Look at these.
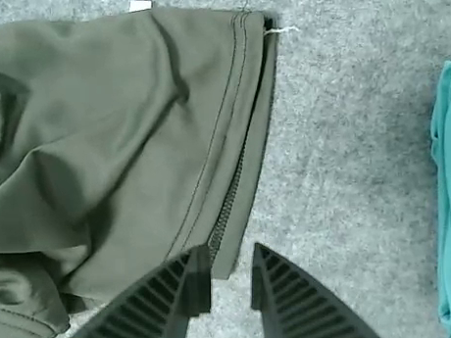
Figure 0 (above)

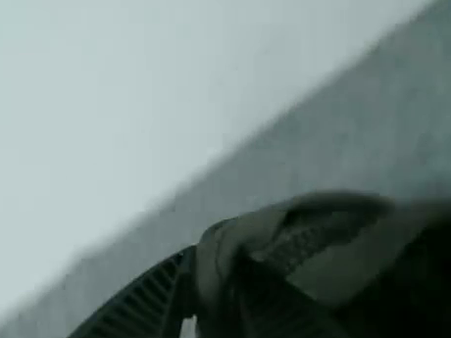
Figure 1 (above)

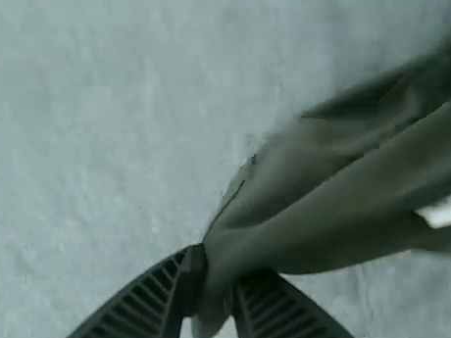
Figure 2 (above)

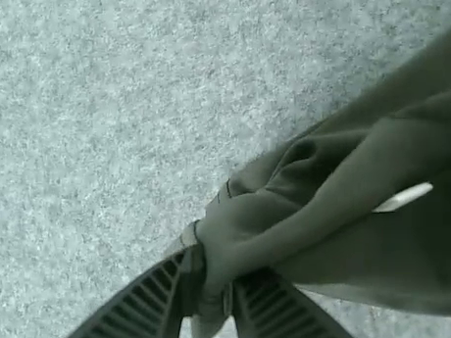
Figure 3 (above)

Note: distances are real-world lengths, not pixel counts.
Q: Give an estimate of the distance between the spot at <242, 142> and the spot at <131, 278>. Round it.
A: Looks like 11 cm.
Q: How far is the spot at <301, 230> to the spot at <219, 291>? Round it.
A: ~3 cm
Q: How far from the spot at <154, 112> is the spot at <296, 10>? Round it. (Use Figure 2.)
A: Looks like 13 cm.
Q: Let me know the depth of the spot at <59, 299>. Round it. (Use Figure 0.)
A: I'd estimate 26 cm.
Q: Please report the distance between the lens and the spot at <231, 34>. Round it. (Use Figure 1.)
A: 42 cm, roughly.
